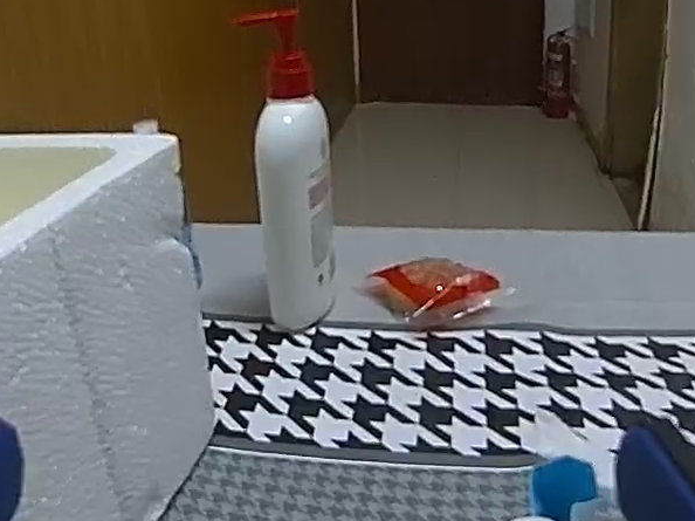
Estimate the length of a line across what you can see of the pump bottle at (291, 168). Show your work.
True size ≈ 4.9 cm
Opposite edges: (255, 173), (331, 164)
Size in the image = √((331 − 255)² + (173 − 164)²) = 77 px
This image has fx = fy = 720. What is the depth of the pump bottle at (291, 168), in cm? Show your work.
Depth = focal length × true size ÷ size in the image = 720 × 4.9 ÷ 77 = 45.8 cm
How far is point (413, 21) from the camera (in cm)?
382.9
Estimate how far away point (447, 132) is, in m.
3.47
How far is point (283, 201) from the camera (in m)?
0.43
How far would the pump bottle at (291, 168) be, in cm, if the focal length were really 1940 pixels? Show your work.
Depth = focal length × true size ÷ size in the image = 1940 × 4.9 ÷ 77 = 123.5 cm
